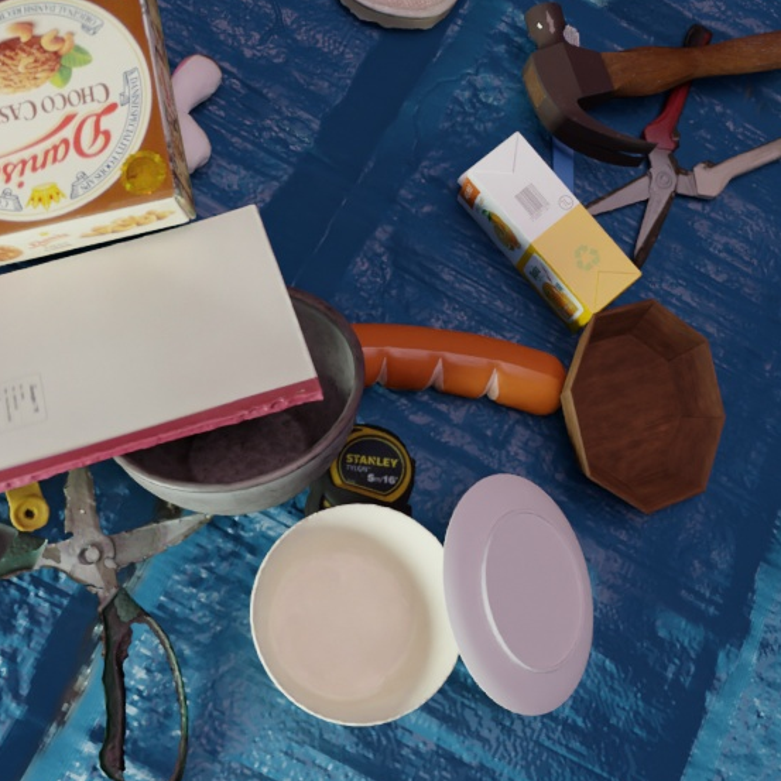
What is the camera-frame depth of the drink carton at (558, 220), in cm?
80.7
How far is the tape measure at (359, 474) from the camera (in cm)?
74.7
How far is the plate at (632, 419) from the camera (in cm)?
79.0
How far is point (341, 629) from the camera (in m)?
0.675
